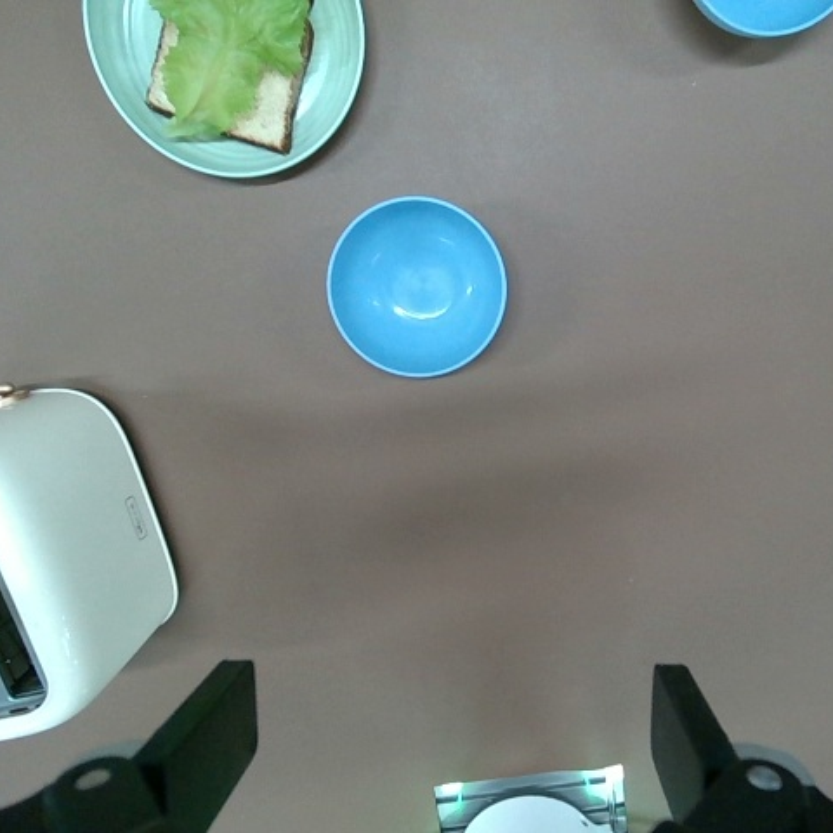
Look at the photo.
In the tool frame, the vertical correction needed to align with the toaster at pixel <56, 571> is 2.6 inches down.
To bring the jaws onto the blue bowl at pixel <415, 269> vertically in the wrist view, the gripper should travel 6.0 inches up.
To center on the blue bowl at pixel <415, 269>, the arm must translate left.
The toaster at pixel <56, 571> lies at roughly 18.2 inches from the camera.
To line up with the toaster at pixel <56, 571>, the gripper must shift left.
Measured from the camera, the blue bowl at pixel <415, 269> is 21.4 inches away.
